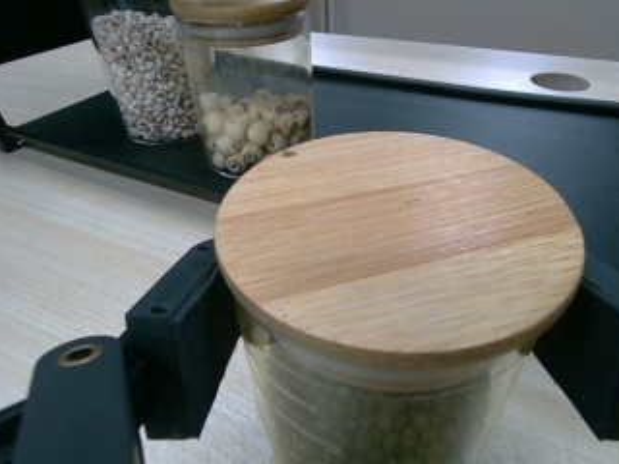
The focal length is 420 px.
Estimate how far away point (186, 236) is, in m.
0.214
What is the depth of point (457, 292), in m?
0.059
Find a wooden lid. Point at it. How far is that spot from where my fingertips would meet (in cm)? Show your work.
Where the fingertips would meet: at (377, 256), depth: about 11.2 cm
Wooden lid: at (399, 244), depth: about 6.6 cm
Forward = object depth - fingertip depth = 6.6 - 11.2 = -4.6 cm
Right of the fingertips: about 0.0 cm
Down from the fingertips: about -0.5 cm
Total distance = sqrt(forward^2 + right^2 + down^2) = sqrt((-4.6)^2 + 0.0^2 + (-0.5)^2) = 4.6 cm
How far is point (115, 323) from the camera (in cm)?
17.2
